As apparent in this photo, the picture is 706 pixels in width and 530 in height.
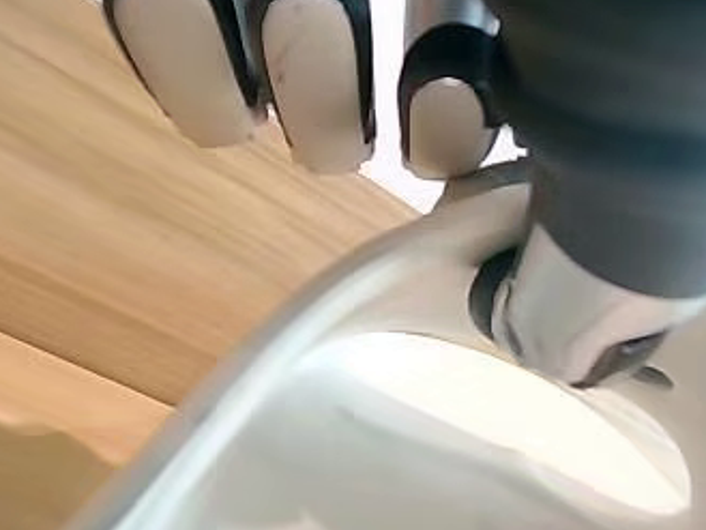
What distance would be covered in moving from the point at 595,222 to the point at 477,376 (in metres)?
0.092

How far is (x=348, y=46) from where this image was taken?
0.090 metres

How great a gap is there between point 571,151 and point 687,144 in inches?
0.40

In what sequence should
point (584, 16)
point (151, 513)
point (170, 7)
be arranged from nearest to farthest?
point (584, 16)
point (170, 7)
point (151, 513)

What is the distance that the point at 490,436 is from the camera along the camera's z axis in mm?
161

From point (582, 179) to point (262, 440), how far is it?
104 mm

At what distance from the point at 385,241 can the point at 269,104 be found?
2.8 centimetres

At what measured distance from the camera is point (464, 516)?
6.10 inches

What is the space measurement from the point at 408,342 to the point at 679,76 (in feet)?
0.337

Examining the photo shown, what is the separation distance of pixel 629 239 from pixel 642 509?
0.103 metres

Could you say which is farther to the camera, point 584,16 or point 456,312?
point 456,312

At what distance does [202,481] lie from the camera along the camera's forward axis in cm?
13.6

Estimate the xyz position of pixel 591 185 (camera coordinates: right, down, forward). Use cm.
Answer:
(2.3, -0.8, 6.3)

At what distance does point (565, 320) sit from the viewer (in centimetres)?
8.1

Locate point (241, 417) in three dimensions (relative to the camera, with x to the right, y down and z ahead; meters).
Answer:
(-0.021, 0.029, 0.129)

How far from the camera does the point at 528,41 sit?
56 mm

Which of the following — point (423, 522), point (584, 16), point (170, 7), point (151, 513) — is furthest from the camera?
point (423, 522)

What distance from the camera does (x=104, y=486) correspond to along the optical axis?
0.382 ft

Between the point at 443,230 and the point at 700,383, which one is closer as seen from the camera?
the point at 443,230

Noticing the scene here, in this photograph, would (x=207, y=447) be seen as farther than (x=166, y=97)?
Yes

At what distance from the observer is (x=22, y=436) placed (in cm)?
11.6

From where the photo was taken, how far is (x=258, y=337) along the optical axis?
11.7cm

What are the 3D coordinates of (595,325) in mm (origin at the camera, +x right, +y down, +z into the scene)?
(30, 7, 79)
